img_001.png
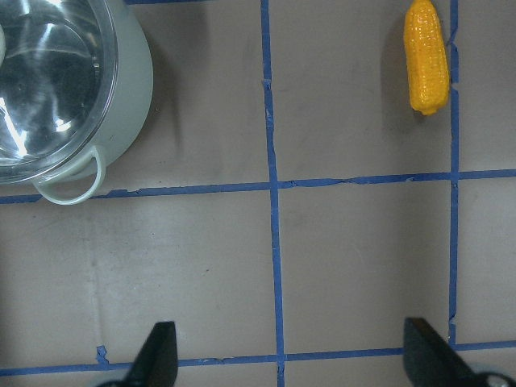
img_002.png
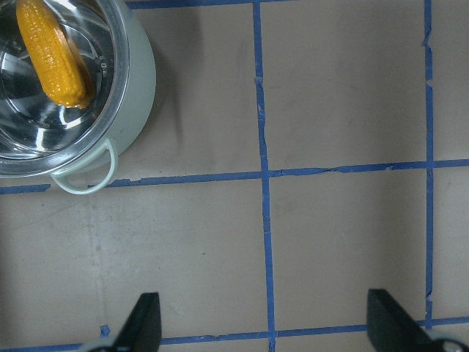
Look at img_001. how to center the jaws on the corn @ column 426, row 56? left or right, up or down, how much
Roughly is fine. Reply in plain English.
The lateral and vertical move bringing the gripper in line with the corn @ column 426, row 56 is 18 centimeters right and 19 centimeters up.
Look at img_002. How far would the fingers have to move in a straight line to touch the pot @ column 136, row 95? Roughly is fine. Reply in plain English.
The distance from the fingertips to the pot @ column 136, row 95 is 28 centimeters.
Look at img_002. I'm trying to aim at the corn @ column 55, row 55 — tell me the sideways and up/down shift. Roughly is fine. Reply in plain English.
To center the corn @ column 55, row 55 on the tool axis, the gripper moves 21 centimeters left and 17 centimeters up.
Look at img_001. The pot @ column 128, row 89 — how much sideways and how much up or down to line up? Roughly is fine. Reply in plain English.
The lateral and vertical move bringing the gripper in line with the pot @ column 128, row 89 is 14 centimeters left and 14 centimeters up.
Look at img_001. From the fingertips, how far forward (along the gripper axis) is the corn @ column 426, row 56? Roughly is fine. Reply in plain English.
The along-axis distance from the fingertips to the corn @ column 426, row 56 works out to 29 centimeters.
